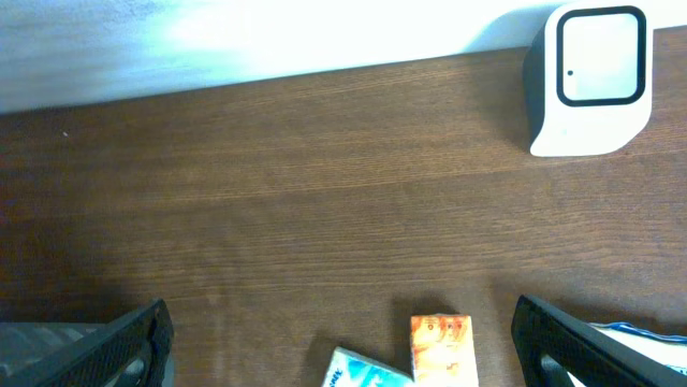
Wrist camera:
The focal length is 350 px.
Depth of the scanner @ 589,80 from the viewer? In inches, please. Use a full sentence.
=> The scanner @ 589,80 lies at roughly 12.3 inches from the camera.
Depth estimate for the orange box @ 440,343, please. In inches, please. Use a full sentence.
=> From the lens, the orange box @ 440,343 is about 12.0 inches away.
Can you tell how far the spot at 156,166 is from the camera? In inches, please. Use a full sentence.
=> The spot at 156,166 sits 16.5 inches from the camera.
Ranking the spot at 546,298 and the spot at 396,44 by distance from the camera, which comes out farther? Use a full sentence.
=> In terms of distance to the camera, between the spot at 546,298 and the spot at 396,44 the larger belongs to the spot at 396,44.
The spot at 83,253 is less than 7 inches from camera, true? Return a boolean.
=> False
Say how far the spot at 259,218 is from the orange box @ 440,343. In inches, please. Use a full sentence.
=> The 3D distance between the spot at 259,218 and the orange box @ 440,343 comes to 8.7 inches.
